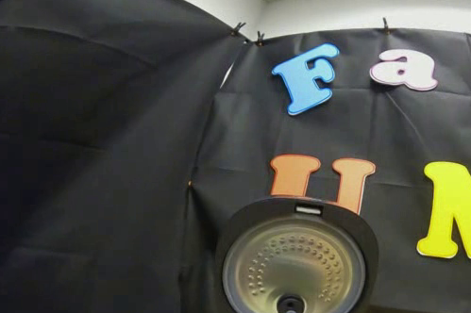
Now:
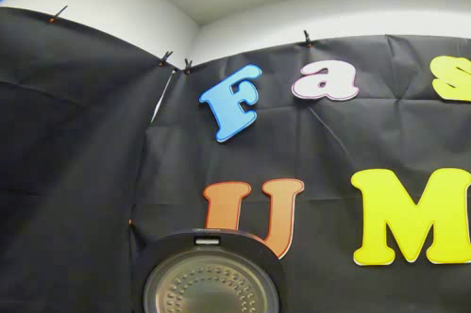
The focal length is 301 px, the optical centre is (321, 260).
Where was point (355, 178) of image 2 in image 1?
[428, 168]
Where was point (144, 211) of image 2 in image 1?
[206, 174]
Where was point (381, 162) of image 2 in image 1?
[455, 156]
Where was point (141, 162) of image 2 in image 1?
[206, 127]
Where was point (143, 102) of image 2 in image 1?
[213, 68]
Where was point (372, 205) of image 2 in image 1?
[442, 197]
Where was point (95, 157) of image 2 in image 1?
[159, 117]
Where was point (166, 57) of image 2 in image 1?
[239, 28]
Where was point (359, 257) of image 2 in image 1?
[422, 247]
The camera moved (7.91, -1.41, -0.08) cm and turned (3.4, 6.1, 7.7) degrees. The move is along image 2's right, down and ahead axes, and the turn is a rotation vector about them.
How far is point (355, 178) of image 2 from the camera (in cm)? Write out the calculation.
Match in image 1: (428, 168)
Lens distortion: too large to triangulate
Depth ≈ 77.1 cm
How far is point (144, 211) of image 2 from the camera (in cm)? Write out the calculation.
Match in image 1: (206, 174)
Lens distortion: too large to triangulate
Depth ≈ 84.8 cm
